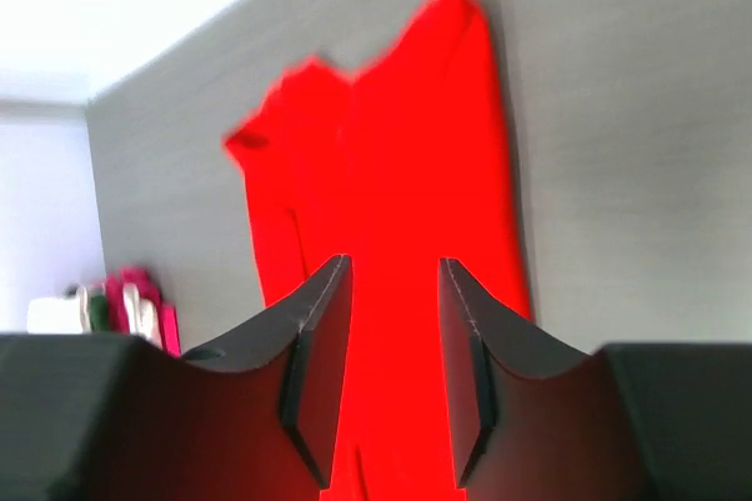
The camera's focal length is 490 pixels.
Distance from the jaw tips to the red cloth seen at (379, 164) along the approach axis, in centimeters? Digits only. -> 13.2
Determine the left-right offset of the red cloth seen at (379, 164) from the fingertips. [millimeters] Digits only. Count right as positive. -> -12
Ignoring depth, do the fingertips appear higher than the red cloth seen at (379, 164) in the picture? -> no
